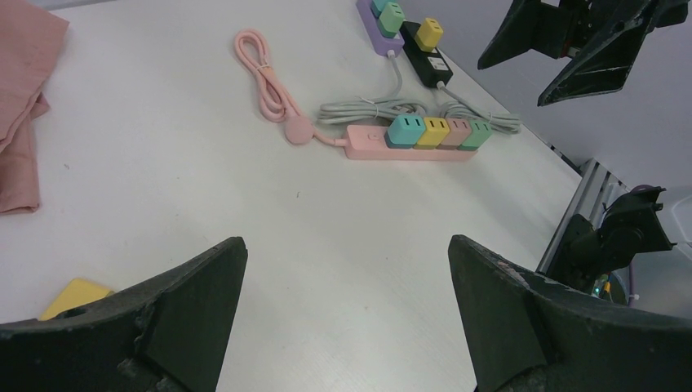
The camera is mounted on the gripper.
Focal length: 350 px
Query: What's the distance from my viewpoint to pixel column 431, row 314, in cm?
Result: 42.6
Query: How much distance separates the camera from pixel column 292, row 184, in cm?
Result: 44.9
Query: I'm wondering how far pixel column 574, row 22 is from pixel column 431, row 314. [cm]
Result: 35.3
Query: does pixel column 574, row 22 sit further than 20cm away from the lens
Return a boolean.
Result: True
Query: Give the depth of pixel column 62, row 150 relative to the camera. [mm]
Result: 366
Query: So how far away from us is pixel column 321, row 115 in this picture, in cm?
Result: 51.0
